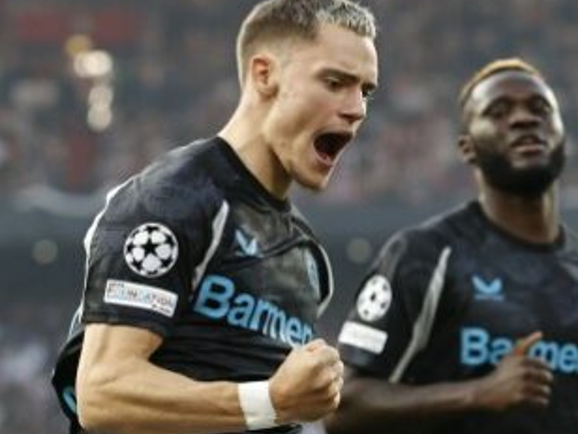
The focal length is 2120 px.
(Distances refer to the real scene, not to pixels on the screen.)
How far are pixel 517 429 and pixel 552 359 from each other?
265 millimetres

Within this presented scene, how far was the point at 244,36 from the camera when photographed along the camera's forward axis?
513cm

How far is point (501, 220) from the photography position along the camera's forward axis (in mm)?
6913

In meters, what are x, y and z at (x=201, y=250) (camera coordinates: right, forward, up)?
(-0.20, 4.75, -0.08)

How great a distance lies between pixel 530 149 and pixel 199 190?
2.25 m

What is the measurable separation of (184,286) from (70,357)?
41 cm

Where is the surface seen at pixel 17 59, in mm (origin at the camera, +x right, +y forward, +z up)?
(-4734, 37308, 2750)

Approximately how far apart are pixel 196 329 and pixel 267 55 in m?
0.70

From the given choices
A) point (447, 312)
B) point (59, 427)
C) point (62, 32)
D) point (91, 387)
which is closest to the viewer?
point (91, 387)

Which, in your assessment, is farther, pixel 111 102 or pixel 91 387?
pixel 111 102

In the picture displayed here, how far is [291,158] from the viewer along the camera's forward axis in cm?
499

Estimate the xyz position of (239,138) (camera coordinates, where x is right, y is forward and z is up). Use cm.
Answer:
(-12, 506, 19)

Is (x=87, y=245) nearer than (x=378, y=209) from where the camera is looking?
Yes

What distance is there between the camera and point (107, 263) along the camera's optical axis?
465cm

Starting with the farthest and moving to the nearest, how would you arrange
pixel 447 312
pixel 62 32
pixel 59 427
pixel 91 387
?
pixel 62 32 > pixel 59 427 > pixel 447 312 > pixel 91 387

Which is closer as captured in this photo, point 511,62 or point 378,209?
point 511,62

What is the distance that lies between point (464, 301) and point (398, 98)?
98.0 feet

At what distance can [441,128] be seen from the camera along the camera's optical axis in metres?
35.5

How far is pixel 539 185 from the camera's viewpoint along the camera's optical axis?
683 centimetres

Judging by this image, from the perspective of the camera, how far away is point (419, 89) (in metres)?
36.5

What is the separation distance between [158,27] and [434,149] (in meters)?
5.72

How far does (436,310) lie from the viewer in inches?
264

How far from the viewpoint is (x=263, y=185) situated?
5.01m
